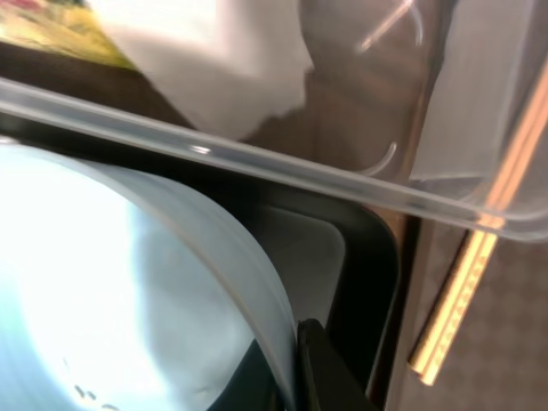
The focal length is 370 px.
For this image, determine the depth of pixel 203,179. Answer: 17.5 cm.
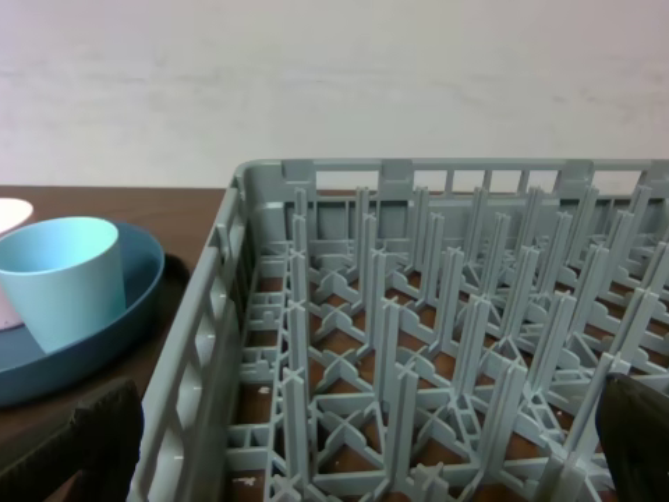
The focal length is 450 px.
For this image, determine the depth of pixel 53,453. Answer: 7.0 cm.
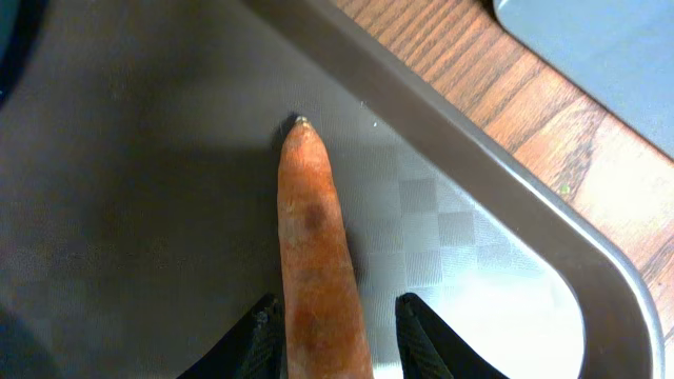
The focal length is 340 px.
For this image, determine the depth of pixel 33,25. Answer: 12.1 cm.
